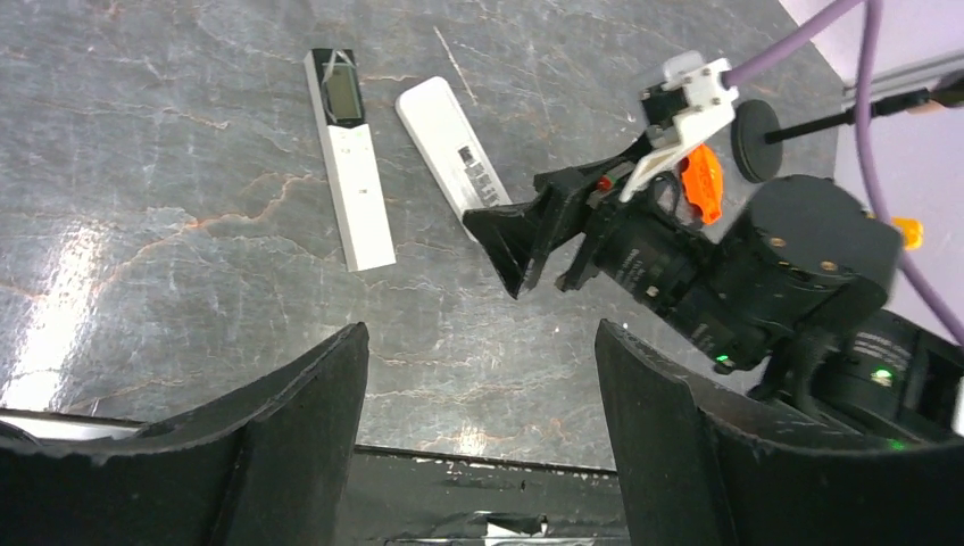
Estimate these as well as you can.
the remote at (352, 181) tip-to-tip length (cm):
14.8
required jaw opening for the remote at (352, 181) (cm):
3.3
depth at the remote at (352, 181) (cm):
33.3
